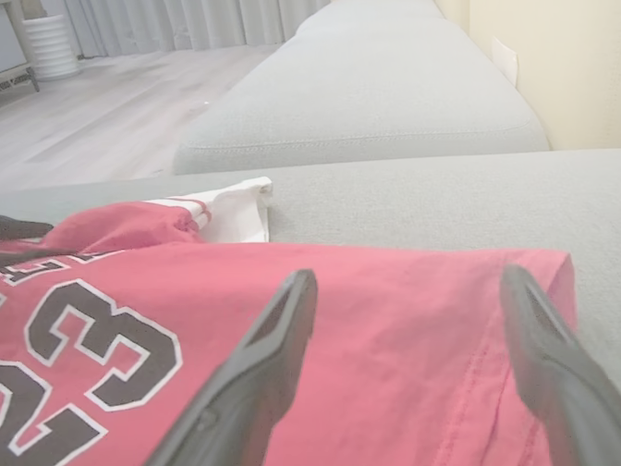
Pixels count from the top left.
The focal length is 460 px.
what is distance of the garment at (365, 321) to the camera 20.2 centimetres
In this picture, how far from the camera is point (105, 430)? 19.8 centimetres
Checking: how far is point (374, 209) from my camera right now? 33.6 centimetres
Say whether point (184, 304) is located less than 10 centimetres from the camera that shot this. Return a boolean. False
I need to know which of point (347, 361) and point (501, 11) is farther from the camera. Point (501, 11)
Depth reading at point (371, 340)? 19.7 centimetres
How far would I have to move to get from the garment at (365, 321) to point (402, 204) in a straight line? 15.8 centimetres
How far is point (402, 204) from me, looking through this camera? 34.0 centimetres
